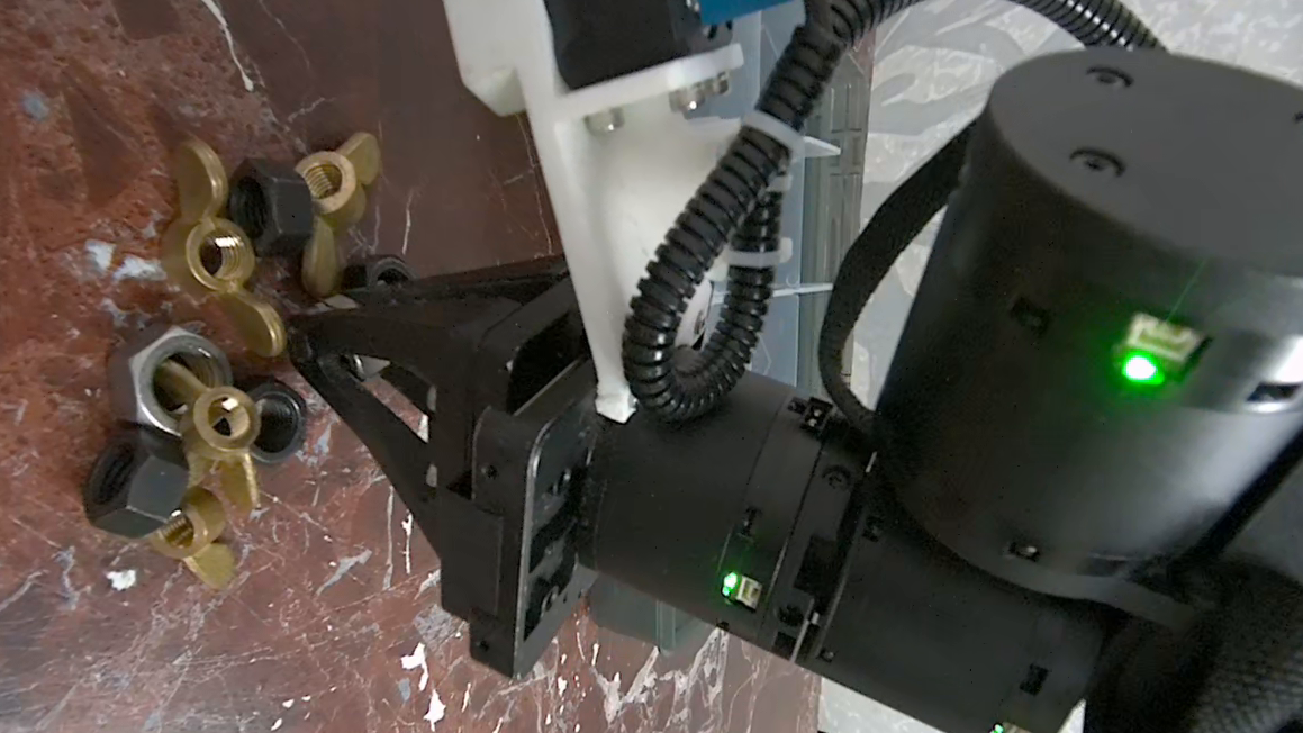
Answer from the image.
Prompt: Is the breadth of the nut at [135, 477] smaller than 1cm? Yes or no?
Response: No

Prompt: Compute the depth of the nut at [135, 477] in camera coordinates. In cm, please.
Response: 17

